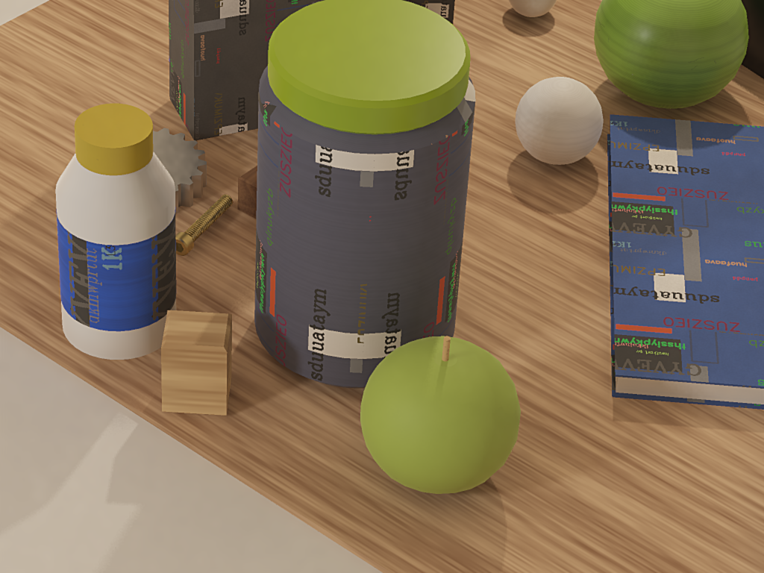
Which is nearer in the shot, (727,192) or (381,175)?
(381,175)

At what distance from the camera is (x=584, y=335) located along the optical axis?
945 mm

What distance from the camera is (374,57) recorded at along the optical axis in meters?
0.846

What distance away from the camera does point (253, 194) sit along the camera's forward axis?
3.240 ft

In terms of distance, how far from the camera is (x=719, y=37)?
103.8cm

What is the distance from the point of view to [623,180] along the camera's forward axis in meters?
1.011

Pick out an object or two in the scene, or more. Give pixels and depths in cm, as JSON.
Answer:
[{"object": "bottle", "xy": [116, 236], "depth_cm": 87.9}, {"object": "ball", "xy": [559, 120], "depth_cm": 101.1}]

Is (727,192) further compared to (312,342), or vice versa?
(727,192)

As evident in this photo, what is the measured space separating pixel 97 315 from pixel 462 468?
0.167 metres

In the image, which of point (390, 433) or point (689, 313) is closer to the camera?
point (390, 433)

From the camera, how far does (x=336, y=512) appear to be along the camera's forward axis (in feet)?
2.810

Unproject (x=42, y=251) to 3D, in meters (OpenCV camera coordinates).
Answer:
(-0.145, -0.015, 0.971)

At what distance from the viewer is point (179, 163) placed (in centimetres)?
100.4

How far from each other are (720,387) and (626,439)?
46 mm

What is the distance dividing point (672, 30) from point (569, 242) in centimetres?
11.7

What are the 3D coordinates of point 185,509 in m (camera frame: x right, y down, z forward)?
(-0.074, 0.084, 0.858)

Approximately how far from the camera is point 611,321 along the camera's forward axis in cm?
95.1

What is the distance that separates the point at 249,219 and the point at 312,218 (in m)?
0.143
